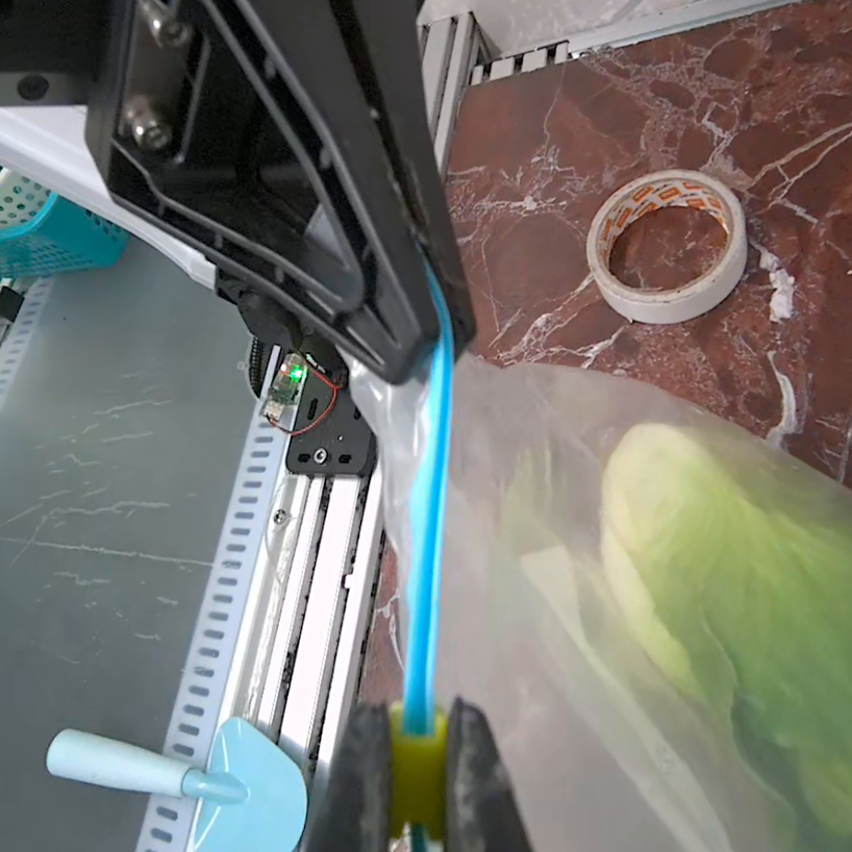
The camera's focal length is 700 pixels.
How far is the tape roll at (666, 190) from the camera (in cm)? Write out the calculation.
Physical span ≈ 9.7 cm
Opposite edges: (657, 172), (674, 321)
Span in the image = √((674 − 657)² + (321 − 172)²) = 150 px
Distance = focal length × physical span / span in the image = 700 × 9.7 / 150 = 45.3 cm
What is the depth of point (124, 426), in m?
0.613
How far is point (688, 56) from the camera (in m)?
0.517
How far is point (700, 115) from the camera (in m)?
0.490
